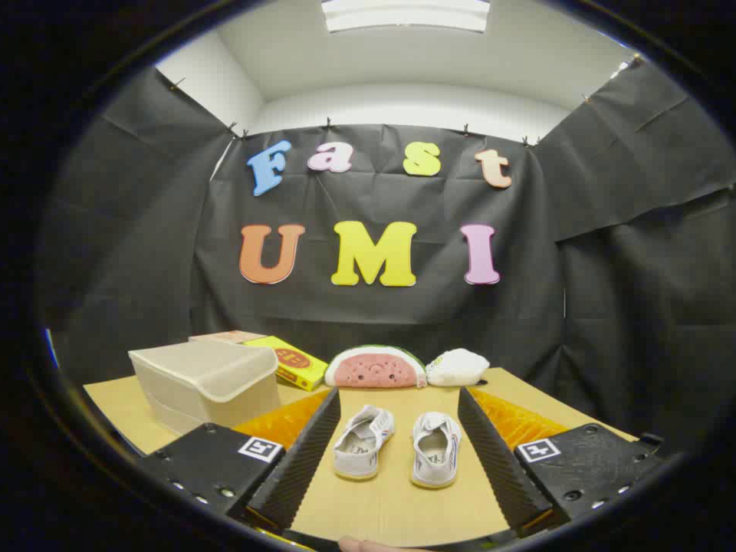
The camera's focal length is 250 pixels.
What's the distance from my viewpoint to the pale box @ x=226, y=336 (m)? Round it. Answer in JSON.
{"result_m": 0.77}
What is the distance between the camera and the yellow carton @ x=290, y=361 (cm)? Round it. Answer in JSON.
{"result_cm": 70}
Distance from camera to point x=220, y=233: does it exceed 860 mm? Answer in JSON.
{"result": true}
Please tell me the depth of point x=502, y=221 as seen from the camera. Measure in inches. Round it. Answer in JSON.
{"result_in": 39}
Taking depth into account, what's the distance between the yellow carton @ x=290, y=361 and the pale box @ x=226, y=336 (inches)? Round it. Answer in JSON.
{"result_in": 11}
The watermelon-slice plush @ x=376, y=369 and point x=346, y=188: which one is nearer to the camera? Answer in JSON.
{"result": "watermelon-slice plush @ x=376, y=369"}
